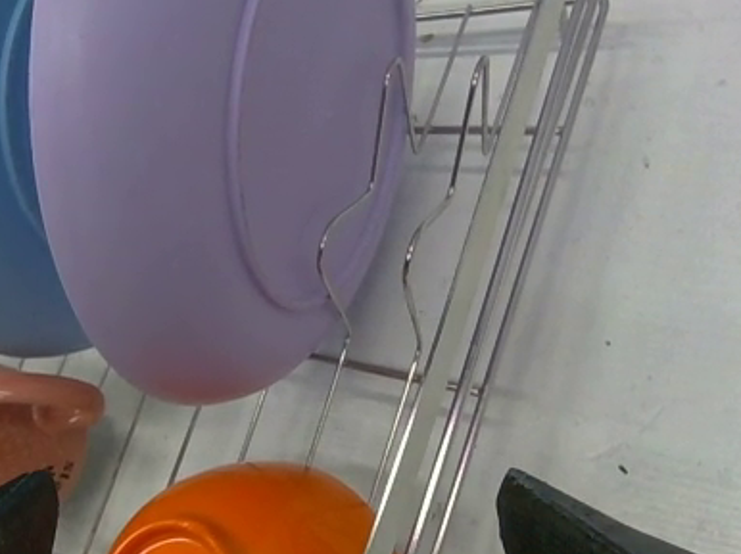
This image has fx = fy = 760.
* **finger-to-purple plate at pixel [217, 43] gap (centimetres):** 9.7
